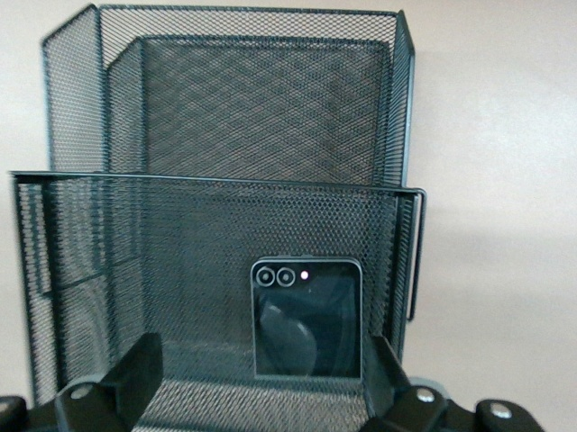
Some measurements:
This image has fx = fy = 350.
How much lateral travel brings the tool tip in line with the phone at x=307, y=297? Tell me briefly.
Answer:
Roughly 0.02 m to the right for the phone at x=307, y=297.
The phone at x=307, y=297: how far in front of the fingers, along the direction the hand points? Answer in a sentence.
Answer:
It's 0.06 m.
